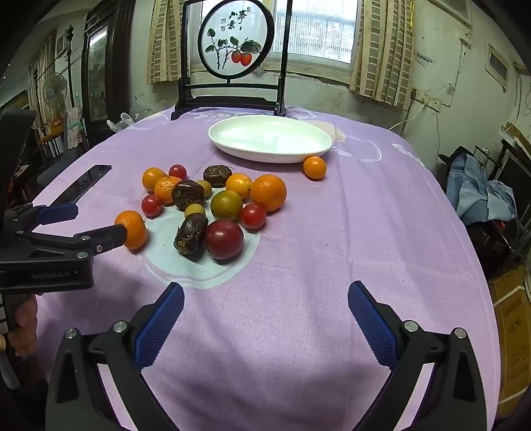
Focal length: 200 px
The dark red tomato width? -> 3.6 cm
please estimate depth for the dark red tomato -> 18.3 cm
